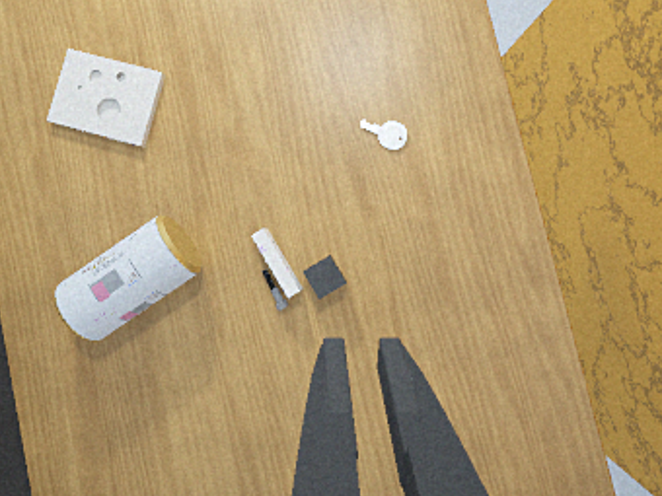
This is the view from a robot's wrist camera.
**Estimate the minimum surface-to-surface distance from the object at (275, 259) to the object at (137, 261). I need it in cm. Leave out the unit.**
5.7

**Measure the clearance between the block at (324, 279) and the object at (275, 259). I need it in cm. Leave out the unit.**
1.1

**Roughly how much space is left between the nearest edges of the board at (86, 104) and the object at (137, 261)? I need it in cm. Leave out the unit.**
8.0

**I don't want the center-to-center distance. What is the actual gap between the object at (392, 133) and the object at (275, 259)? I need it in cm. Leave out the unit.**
13.8

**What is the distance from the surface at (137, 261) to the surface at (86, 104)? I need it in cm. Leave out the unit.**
18.6

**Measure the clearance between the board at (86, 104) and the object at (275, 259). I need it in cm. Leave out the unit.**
14.8

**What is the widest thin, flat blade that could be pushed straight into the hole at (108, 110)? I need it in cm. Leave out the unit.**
2.6

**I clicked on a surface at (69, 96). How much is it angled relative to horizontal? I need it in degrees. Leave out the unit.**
1

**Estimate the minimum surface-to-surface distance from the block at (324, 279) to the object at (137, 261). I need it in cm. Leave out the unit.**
9.8

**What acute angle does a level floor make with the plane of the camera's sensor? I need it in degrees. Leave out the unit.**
2

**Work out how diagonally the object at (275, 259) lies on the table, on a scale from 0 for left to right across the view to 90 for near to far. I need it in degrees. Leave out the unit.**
59

